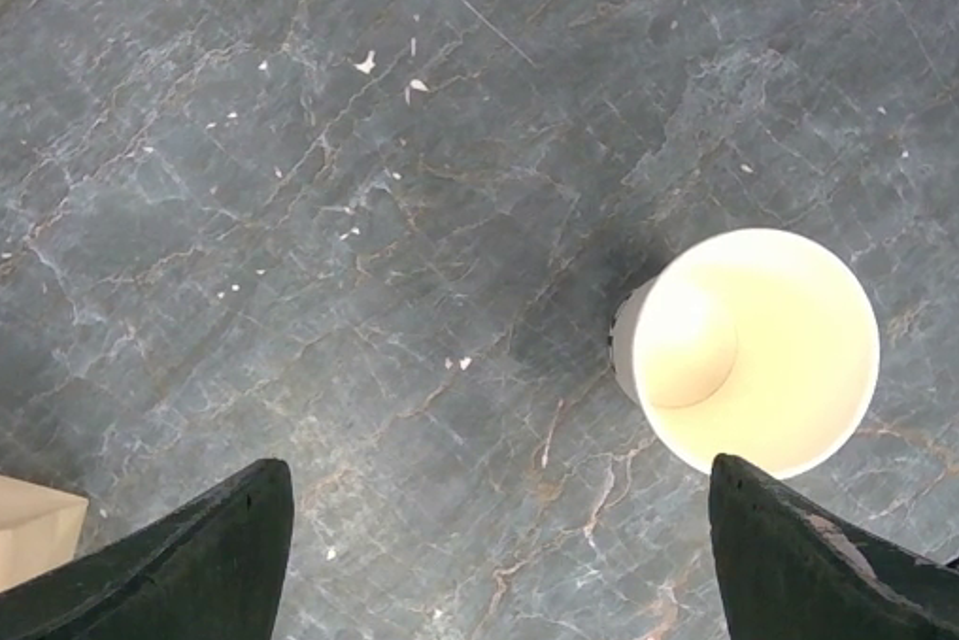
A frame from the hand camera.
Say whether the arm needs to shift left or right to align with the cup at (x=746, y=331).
right

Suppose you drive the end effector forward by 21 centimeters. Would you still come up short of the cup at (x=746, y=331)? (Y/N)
N

